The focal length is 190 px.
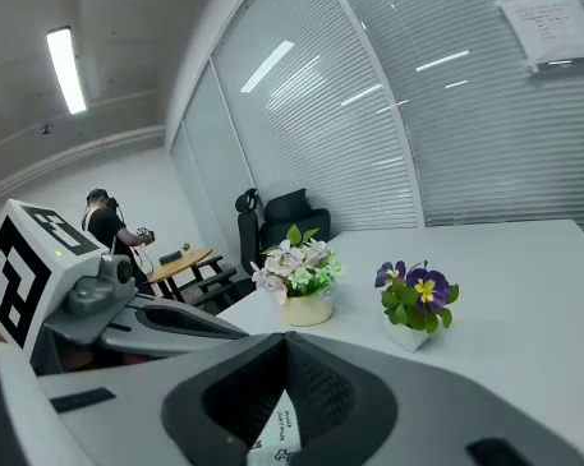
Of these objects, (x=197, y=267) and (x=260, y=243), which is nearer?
(x=260, y=243)

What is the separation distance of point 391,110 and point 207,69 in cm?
163.9

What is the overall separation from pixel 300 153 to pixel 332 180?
9.90 inches

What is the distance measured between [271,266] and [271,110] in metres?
1.038

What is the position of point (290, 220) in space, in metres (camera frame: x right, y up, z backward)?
(-0.007, 0.076, -1.139)

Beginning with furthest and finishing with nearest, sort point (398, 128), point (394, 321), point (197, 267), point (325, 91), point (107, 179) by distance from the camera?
point (107, 179) → point (197, 267) → point (325, 91) → point (398, 128) → point (394, 321)

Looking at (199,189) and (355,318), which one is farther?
(199,189)

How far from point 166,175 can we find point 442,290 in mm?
3725

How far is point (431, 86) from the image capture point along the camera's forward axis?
520 mm

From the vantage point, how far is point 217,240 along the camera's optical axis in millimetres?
2554

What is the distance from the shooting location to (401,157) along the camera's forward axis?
70.2 centimetres

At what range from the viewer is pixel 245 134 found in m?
1.319

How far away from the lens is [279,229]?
1.189 meters

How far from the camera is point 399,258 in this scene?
567 mm

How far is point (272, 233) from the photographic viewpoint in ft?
4.015

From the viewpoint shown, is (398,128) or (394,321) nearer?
(394,321)

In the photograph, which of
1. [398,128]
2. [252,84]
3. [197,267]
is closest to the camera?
[398,128]

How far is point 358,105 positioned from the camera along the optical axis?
73.4 cm

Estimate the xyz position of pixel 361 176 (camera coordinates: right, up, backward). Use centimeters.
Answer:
(32.1, 26.1, -86.0)

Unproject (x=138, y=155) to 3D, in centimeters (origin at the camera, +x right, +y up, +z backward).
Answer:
(-260.2, 135.5, -264.5)

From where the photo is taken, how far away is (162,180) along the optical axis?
2871 mm

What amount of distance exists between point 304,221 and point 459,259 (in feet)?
2.485

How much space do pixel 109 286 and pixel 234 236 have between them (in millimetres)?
2054
